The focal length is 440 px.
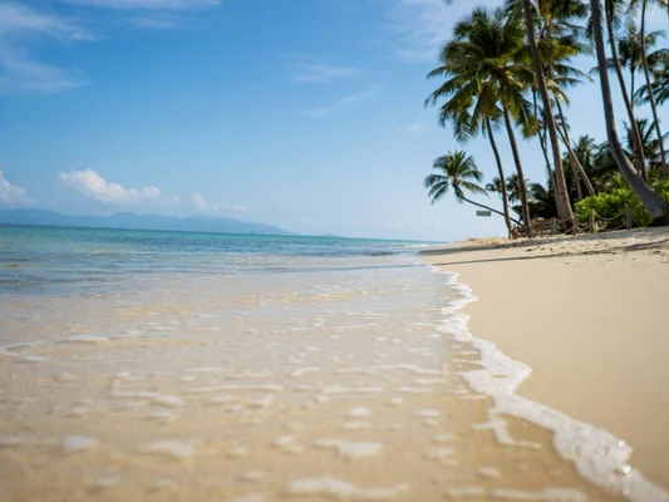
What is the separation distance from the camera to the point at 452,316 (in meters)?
4.24

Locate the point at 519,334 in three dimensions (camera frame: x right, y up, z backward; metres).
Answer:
(1.41, -0.64, -3.39)

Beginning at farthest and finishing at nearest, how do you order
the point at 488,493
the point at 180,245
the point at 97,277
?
1. the point at 180,245
2. the point at 97,277
3. the point at 488,493

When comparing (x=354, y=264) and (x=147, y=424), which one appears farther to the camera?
(x=354, y=264)

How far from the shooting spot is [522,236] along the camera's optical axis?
2459 cm

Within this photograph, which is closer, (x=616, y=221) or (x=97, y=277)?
(x=97, y=277)

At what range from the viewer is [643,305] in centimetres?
418

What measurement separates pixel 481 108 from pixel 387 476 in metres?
25.4

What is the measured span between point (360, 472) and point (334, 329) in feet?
7.27

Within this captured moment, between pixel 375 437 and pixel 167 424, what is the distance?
34.4 inches

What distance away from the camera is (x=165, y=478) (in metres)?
1.44

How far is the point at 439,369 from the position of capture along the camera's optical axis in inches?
102

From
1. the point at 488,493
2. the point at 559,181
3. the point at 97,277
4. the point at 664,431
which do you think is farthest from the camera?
the point at 559,181

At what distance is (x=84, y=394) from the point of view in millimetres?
2183

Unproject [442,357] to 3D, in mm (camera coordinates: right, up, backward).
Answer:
(690, -681, -2838)

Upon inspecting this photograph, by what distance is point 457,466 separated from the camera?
4.98 ft

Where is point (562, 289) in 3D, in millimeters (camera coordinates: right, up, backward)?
(2923, -493, -5705)

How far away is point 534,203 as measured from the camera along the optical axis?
3578 centimetres

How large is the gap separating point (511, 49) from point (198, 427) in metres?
25.2

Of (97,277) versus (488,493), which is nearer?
(488,493)

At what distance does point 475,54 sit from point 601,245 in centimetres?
1517

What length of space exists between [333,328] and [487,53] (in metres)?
23.1

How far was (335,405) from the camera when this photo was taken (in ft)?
6.70
